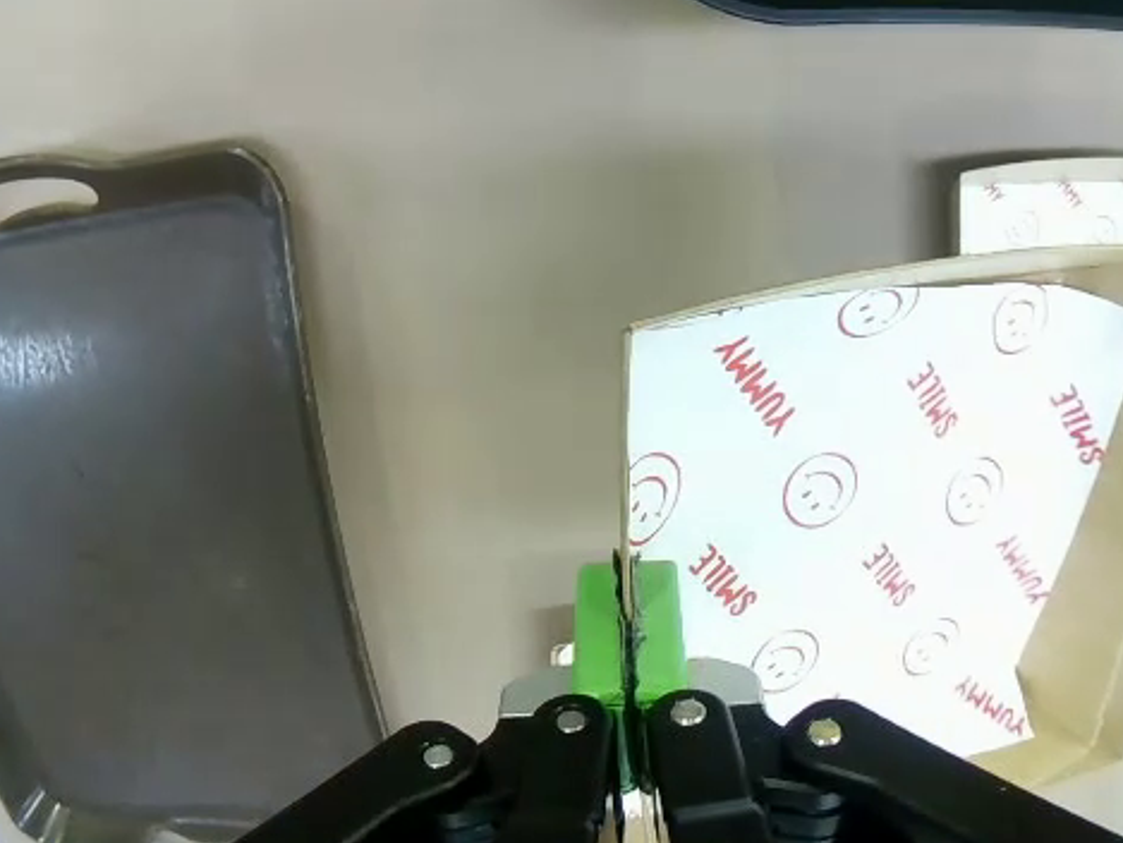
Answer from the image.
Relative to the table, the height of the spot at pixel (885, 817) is 293 millimetres.
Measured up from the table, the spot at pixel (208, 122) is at 0 millimetres.
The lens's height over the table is 369 millimetres.
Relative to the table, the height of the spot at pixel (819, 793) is 287 millimetres.
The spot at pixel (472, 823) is 288 millimetres above the table.
